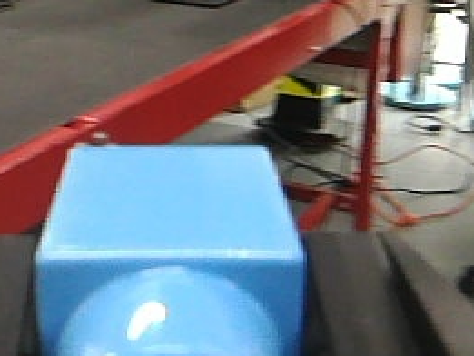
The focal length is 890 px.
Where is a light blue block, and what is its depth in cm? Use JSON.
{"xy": [169, 204], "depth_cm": 10.9}
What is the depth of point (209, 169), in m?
0.12
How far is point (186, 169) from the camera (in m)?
0.12
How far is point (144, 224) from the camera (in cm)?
10.4
